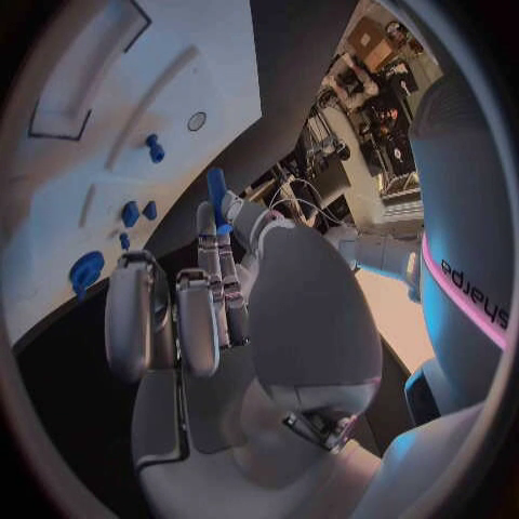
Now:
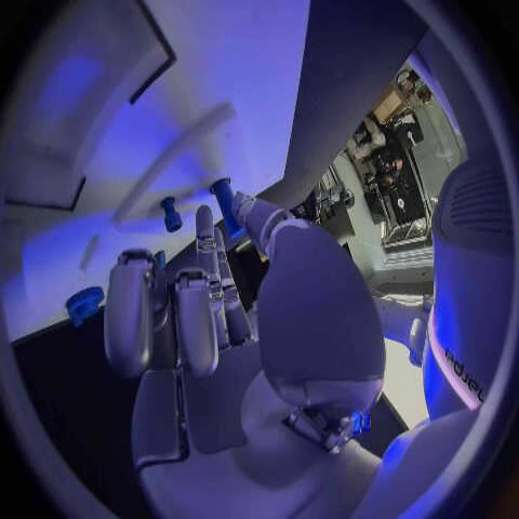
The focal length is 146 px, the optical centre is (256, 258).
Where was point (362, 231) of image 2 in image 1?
[359, 184]
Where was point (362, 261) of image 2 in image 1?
[360, 214]
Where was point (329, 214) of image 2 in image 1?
[323, 166]
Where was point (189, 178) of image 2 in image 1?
[170, 113]
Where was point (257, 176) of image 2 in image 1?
[234, 113]
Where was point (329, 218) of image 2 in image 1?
[323, 171]
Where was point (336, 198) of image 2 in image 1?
[329, 150]
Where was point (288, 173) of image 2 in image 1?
[266, 111]
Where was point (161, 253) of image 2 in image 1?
[152, 203]
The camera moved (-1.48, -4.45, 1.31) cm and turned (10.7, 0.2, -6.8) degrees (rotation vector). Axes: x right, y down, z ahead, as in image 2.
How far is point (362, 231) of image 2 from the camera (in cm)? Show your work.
In image 1: (359, 184)
Lens distortion: too large to triangulate
Depth ≈ 249.6 cm
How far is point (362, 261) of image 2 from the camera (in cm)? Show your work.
In image 1: (360, 214)
Lens distortion: too large to triangulate
Depth ≈ 258.3 cm
